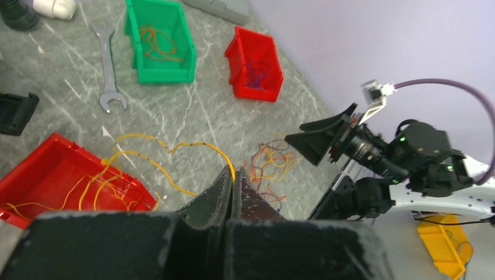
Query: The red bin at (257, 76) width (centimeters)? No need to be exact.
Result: about 14 cm
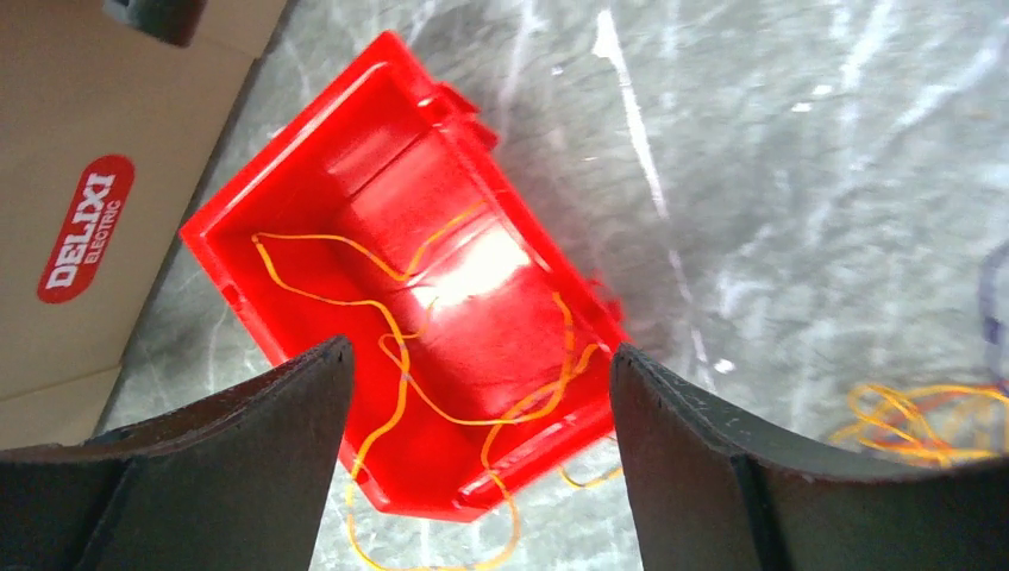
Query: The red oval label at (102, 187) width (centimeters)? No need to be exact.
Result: about 2 cm
